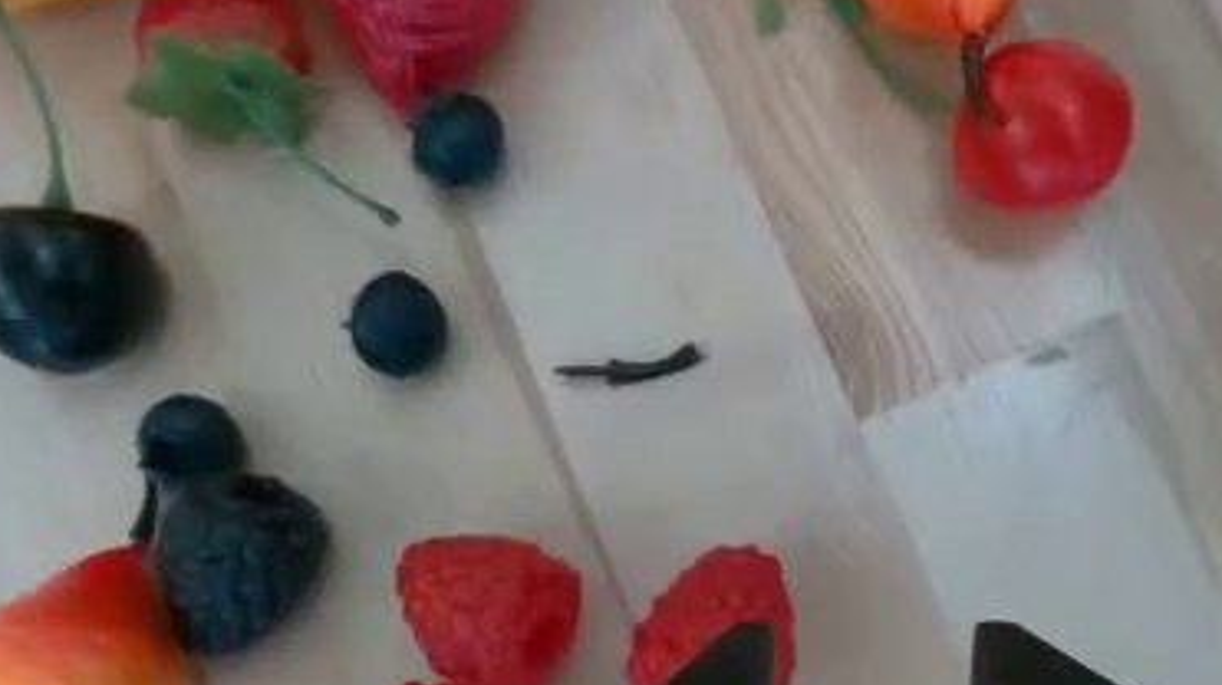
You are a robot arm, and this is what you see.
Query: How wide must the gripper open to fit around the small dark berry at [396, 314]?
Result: 1.5 centimeters
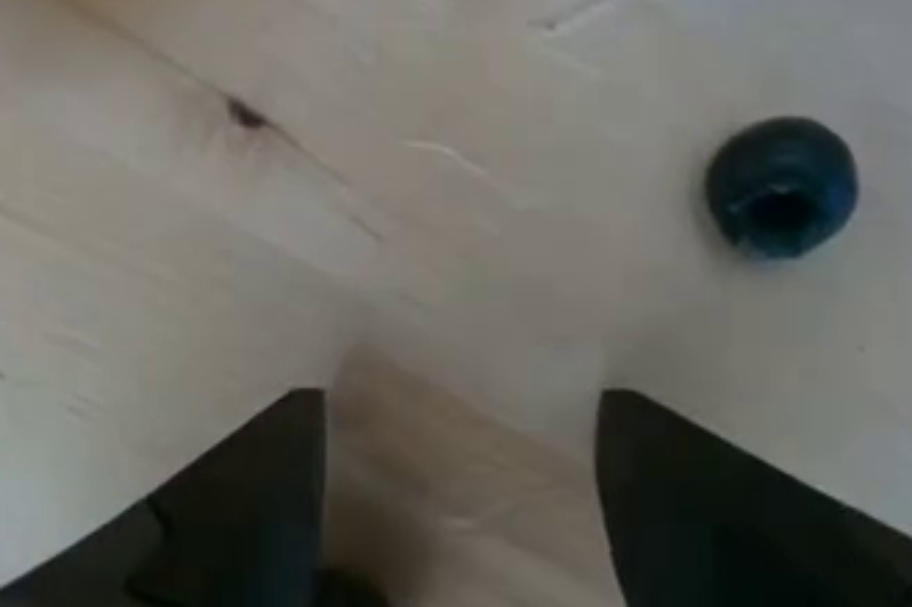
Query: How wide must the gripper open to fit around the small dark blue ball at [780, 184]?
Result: 1.6 centimeters
